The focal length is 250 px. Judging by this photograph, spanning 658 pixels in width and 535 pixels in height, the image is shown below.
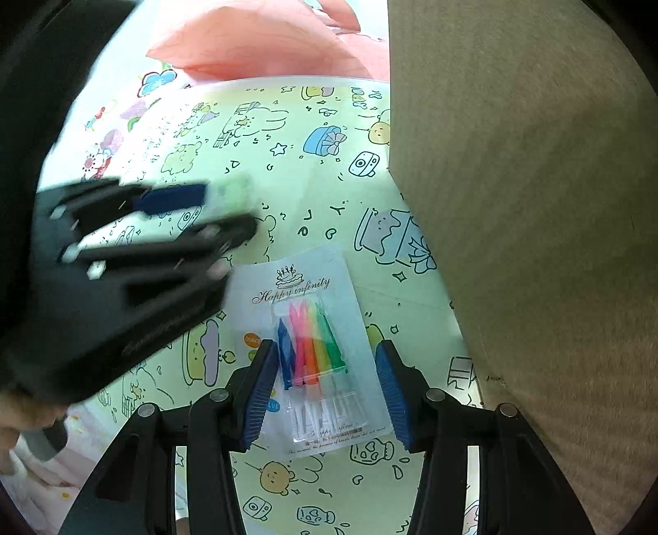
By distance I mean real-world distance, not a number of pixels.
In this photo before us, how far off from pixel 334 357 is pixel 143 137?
0.312 metres

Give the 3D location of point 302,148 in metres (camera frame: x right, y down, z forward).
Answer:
(-0.019, -0.104, 0.171)

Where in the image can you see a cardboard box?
(526,205)

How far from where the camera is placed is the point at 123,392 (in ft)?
0.399

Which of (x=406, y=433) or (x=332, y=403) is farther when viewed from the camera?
(x=332, y=403)

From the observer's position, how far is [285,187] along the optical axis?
0.530 feet

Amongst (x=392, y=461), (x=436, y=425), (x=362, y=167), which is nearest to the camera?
(x=436, y=425)

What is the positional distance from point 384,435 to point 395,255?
101mm

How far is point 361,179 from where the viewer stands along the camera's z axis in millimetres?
158

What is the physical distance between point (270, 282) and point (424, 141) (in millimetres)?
108

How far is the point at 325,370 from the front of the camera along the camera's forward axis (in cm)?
12.6

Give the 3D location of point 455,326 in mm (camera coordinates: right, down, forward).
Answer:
(71, 22, 128)

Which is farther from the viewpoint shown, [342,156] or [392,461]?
[342,156]

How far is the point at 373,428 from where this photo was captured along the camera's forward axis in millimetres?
118

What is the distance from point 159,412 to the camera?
0.064 metres

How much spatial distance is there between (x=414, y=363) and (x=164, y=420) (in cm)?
11.9

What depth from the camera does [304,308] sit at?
0.135 m

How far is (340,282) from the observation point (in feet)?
0.453

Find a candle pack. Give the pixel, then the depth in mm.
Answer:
[314, 350], 129 mm
